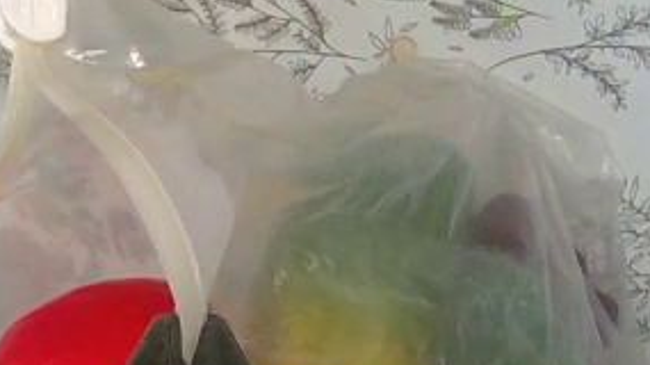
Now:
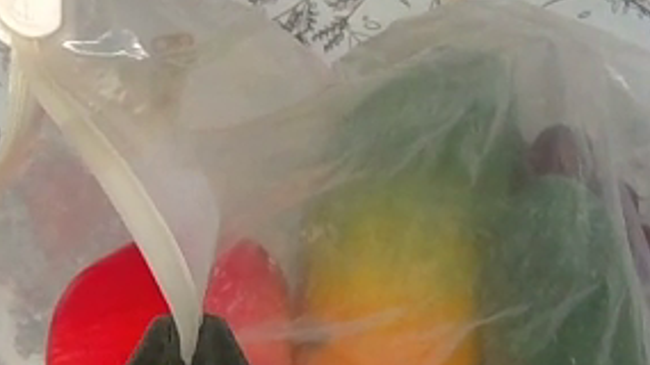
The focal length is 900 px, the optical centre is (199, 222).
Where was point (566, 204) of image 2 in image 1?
[520, 276]
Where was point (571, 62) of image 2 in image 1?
[518, 126]
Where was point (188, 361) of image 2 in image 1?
on the gripper
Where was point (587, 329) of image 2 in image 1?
out of view
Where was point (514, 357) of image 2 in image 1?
out of view
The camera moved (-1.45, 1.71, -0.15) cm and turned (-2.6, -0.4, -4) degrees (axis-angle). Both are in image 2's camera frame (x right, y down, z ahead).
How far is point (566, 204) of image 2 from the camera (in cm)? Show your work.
Match in image 1: (520, 276)
Lens distortion: small
Corrected for the turn = (520, 276) rotated by (2.6, 0.4, 4) degrees = (523, 258)
Parallax in y = 258 - 204 = 54 px
Pixels from centre = 258 - 222 = 36 px
Depth = (focal length · move down - pixels from centre · move ahead) / parallax = (900 · 1.71 - 36 · (-0.15)) / 54 = (1539 - (-5.4)) / 54 = 1544.4 / 54 = 28.6 cm
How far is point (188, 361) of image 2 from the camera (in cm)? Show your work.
Match in image 1: it moves with the camera, so can't triangulate
Estimated depth ≈ 12.4 cm
